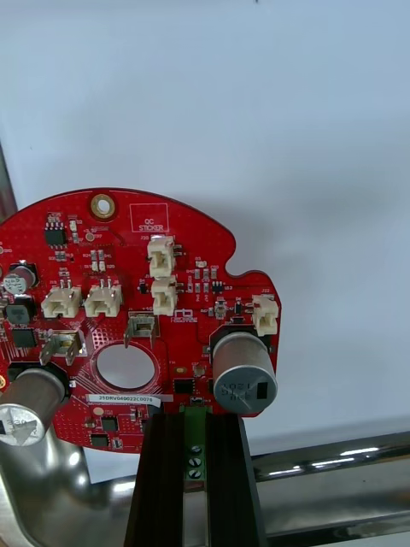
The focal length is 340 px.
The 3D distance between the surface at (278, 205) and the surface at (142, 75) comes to 0.065 metres.
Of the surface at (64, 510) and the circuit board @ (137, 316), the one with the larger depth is the surface at (64, 510).
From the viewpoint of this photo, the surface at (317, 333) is 0.144 metres away.
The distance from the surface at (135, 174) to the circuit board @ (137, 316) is 0.051 metres.
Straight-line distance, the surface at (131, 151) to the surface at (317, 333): 0.105 metres.
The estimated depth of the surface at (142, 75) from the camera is 0.109 metres.
